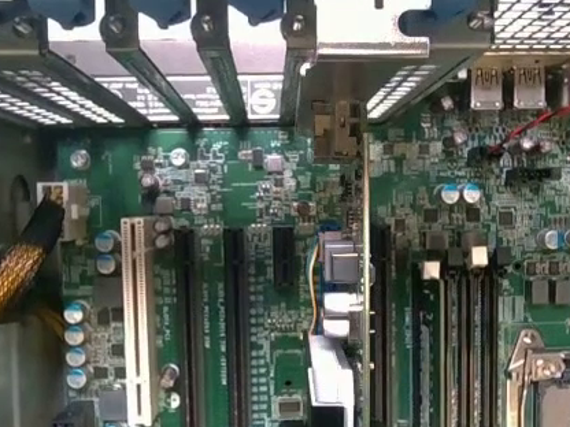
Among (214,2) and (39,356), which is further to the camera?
(39,356)

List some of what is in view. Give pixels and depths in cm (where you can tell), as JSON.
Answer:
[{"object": "gpu", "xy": [329, 374]}, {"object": "green motherboard", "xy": [511, 175], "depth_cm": 22.8}]

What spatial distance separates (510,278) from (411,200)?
0.056 m

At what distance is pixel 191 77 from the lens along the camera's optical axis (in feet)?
0.518

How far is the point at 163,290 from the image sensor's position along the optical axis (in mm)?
231

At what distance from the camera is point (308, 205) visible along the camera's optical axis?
0.231 metres

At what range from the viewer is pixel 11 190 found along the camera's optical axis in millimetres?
206

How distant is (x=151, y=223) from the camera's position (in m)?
0.222

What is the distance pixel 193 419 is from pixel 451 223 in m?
0.140

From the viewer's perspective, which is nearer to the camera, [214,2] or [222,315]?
[214,2]

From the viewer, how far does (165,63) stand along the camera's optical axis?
14.2 centimetres

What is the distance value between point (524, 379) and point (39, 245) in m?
0.187

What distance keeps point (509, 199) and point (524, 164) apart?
0.054 feet

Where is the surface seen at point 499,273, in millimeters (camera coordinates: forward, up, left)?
(222, -25, -89)

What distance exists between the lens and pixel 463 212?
23.5 cm

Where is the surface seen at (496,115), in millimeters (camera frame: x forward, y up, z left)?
(234, 42, -92)

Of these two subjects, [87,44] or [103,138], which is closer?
[87,44]

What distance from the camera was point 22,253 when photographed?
0.538 ft
